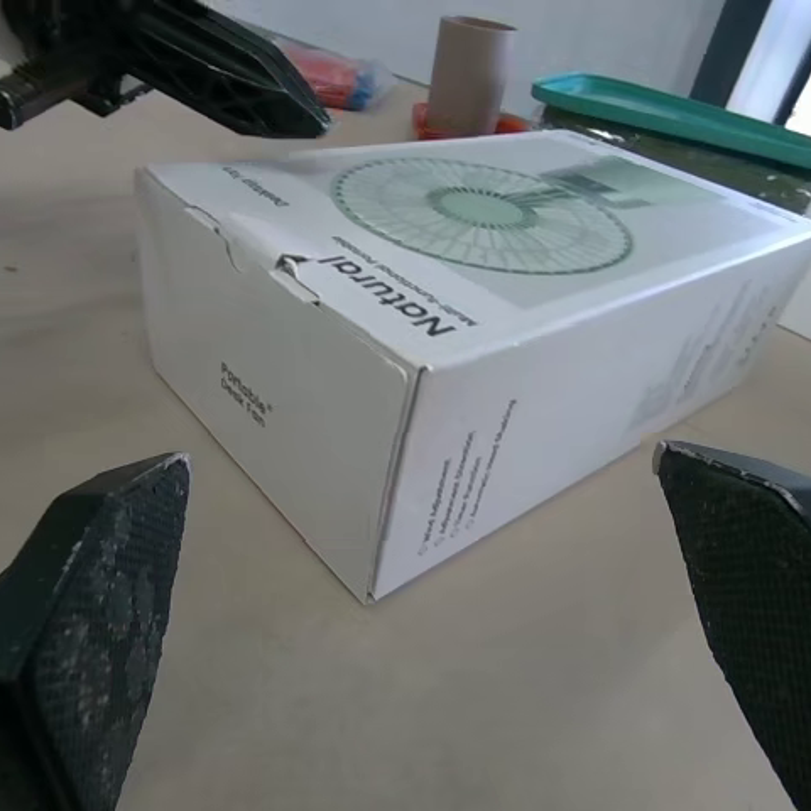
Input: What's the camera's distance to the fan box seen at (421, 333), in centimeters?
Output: The fan box seen at (421, 333) sits about 15.5 cm away.
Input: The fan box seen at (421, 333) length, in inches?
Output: It comes to about 9.9 in.
